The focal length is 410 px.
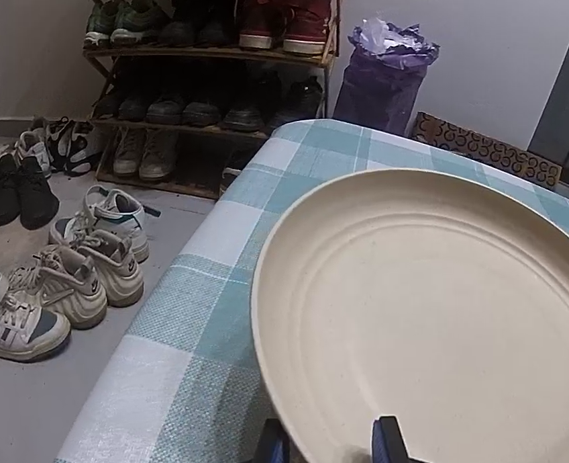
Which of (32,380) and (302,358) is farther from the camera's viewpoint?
(32,380)

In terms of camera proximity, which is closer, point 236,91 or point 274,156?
point 274,156

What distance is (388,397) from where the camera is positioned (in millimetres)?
141

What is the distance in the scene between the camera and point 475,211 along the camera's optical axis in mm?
213

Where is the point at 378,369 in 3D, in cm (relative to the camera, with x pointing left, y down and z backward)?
(-3.6, 5.2, -14.9)

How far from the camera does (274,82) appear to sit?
1.107 metres

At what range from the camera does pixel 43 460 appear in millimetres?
517

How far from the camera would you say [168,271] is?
0.245m

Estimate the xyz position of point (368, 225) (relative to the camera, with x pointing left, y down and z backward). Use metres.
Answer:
(-0.040, -0.003, -0.197)

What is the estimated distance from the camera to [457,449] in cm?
12.7

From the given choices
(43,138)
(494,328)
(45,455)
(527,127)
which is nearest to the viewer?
(494,328)

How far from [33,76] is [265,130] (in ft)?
3.621

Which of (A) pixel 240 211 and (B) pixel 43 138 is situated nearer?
(A) pixel 240 211

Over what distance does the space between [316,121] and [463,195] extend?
33.4cm

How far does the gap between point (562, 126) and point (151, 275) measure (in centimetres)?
185.7

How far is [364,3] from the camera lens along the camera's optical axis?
101.0 centimetres

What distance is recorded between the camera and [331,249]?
18.3 cm

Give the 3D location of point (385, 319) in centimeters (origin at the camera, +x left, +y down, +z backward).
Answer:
(-4.2, 3.6, -16.6)

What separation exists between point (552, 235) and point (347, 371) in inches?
5.78

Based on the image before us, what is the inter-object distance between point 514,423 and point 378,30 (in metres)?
0.876

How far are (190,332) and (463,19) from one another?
3.727 ft

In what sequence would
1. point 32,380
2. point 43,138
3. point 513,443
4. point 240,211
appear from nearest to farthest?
1. point 513,443
2. point 240,211
3. point 32,380
4. point 43,138

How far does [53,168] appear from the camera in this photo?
1.211m
